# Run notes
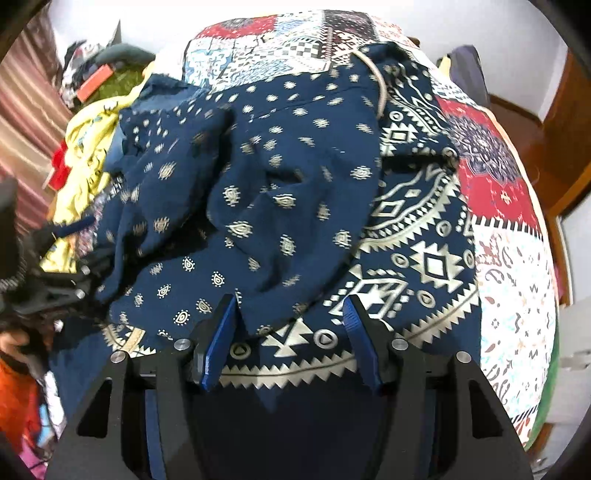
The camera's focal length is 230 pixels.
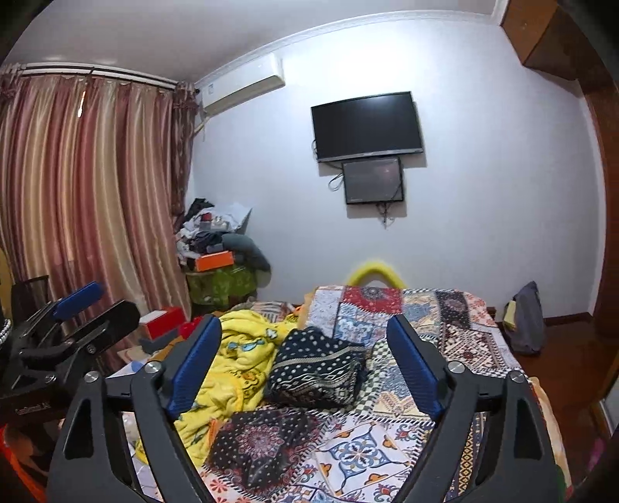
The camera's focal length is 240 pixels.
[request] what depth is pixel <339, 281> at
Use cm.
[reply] 174.2
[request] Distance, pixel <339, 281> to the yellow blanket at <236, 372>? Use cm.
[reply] 124.6
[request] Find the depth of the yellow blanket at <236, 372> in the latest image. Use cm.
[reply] 59.1
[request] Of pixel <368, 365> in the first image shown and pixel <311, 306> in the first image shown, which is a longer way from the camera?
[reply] pixel <311, 306> in the first image shown
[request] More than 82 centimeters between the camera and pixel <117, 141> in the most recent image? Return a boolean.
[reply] True
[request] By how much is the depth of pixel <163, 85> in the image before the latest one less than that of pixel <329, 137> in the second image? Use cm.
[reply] 109.1
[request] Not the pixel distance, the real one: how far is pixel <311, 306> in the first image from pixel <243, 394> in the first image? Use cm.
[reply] 6.0
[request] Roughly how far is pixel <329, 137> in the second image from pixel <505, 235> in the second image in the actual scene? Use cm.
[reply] 137.5
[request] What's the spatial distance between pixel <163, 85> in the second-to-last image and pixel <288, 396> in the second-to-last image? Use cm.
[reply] 60.5
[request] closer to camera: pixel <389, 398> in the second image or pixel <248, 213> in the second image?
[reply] pixel <389, 398> in the second image
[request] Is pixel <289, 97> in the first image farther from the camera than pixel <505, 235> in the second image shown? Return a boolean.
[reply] False
